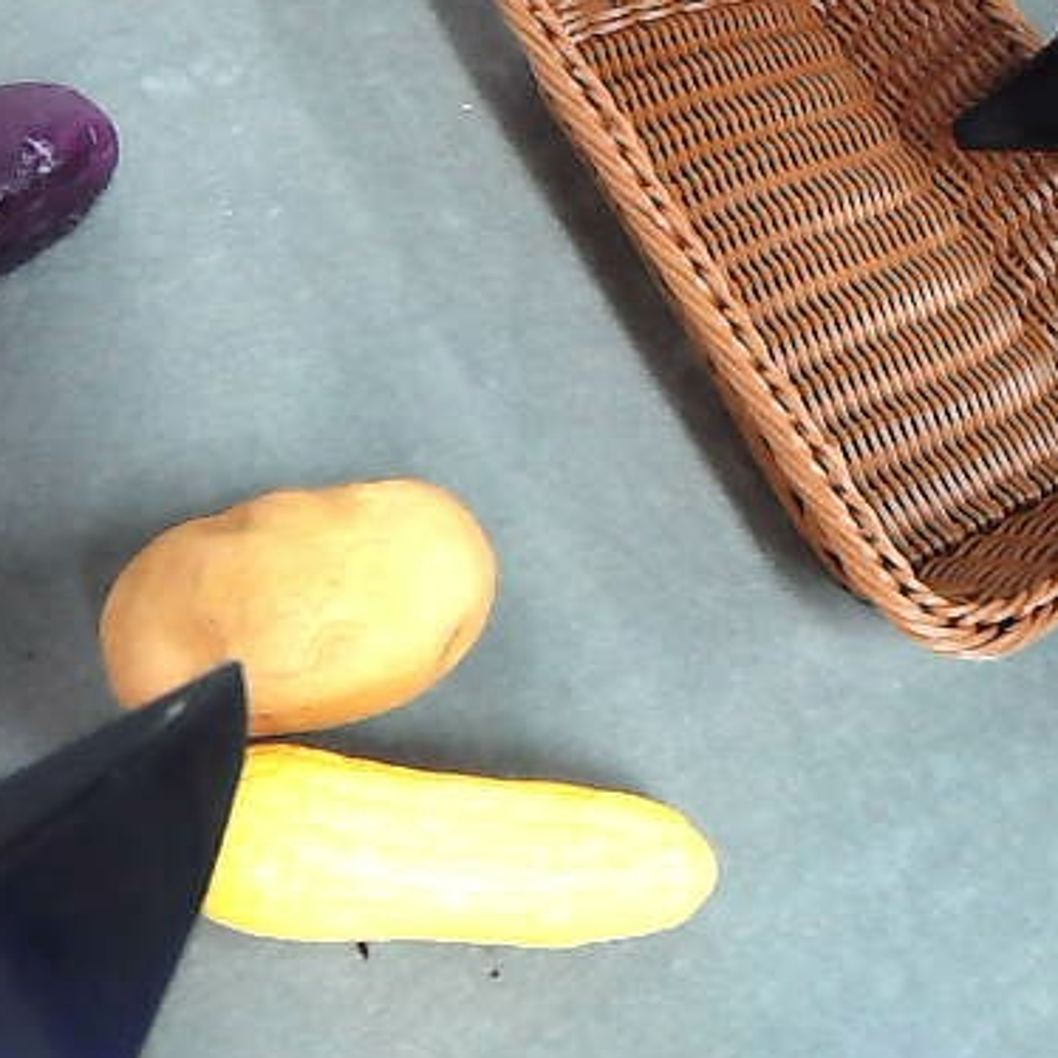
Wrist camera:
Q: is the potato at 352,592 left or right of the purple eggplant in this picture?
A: right
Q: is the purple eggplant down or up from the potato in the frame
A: up
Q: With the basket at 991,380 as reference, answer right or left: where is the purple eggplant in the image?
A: left
